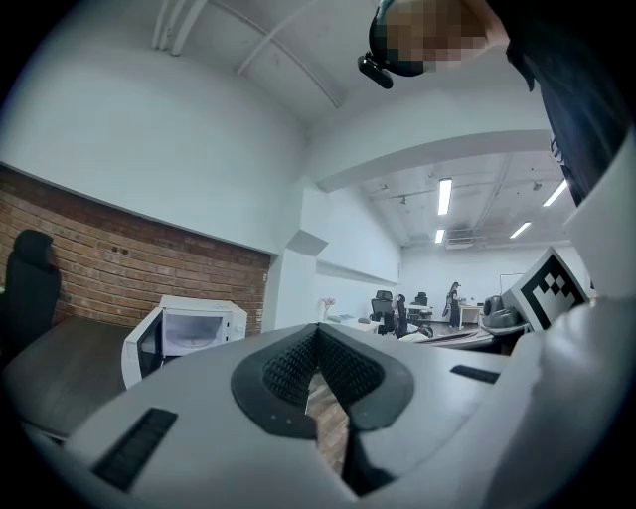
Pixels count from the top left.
Taking depth into account, the point at (452, 248) and the point at (316, 299) are 18.2 ft apart.
distance from the point at (311, 284) to the point at (399, 197) is roughly 8.9 ft
Along the camera's viewing axis, the point at (378, 208) is 11.0 ft out.
Measured from the camera, the point at (311, 284) is 4.7 ft away.
A string stretched from the point at (322, 301) to the point at (342, 151) would measure 5.4 ft.
Of the point at (342, 151) and the point at (316, 299), the one nearer the lens is the point at (342, 151).
Seen from the camera, of the point at (399, 197) and the point at (452, 248) the further one is the point at (452, 248).
